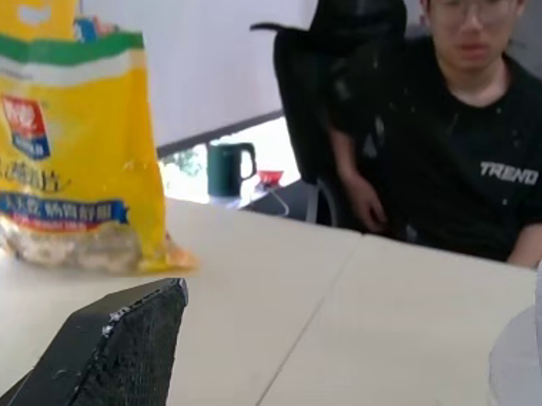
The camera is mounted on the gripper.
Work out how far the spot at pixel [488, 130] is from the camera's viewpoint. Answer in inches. Roughly 40.3 in.
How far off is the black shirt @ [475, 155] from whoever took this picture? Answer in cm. The camera is 103.3 cm from the black shirt @ [475, 155].
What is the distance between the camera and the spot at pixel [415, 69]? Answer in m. Somewhere near 1.045 m.
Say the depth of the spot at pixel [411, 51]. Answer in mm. It's roughly 1055 mm from the lens.
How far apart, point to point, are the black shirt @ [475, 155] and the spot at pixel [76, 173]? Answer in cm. About 74.0 cm, straight-line.
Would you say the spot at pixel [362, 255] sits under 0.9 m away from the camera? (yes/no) Yes
